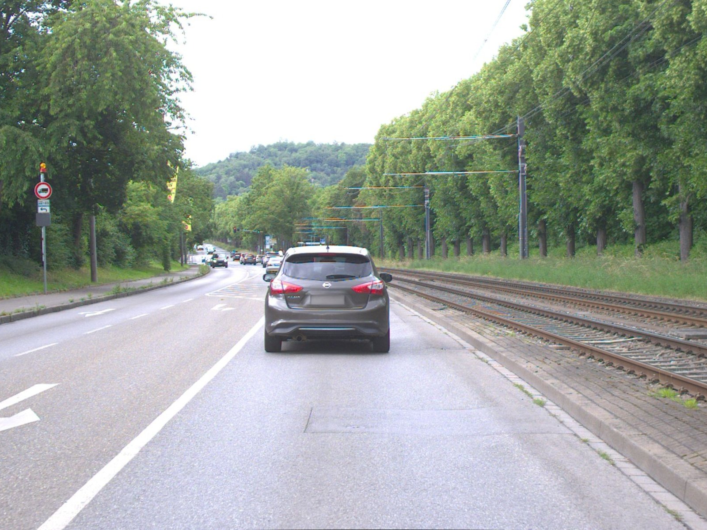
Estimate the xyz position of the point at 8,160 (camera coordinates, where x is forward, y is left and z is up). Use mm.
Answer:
(55483, 12616, 3810)

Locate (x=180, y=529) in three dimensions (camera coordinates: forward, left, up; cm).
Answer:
(815, 93, -141)

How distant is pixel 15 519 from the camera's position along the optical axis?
8.31 meters

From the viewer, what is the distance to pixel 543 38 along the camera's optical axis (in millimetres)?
72697

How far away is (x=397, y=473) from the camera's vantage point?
10096mm

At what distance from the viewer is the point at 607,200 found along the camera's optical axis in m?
69.3

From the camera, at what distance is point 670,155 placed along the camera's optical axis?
5453cm

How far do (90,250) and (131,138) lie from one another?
1469 cm

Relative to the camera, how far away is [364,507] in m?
8.88

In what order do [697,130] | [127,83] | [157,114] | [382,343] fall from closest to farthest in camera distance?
[382,343]
[697,130]
[127,83]
[157,114]

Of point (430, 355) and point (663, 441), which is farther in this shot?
point (430, 355)

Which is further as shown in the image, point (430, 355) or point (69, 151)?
point (69, 151)

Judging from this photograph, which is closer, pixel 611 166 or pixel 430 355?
pixel 430 355

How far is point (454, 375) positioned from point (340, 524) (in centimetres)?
946

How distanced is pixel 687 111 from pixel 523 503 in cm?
4161

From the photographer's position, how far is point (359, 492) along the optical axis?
30.6 ft

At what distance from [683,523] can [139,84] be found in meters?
48.9

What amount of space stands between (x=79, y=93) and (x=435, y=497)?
5349 cm

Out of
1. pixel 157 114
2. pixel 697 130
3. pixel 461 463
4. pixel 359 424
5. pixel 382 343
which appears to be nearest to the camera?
pixel 461 463

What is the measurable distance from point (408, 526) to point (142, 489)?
2040mm

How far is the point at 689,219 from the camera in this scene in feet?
187

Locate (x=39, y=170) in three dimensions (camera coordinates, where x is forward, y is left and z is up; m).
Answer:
(57.09, 11.82, 3.53)

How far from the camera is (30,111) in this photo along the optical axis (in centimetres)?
5693
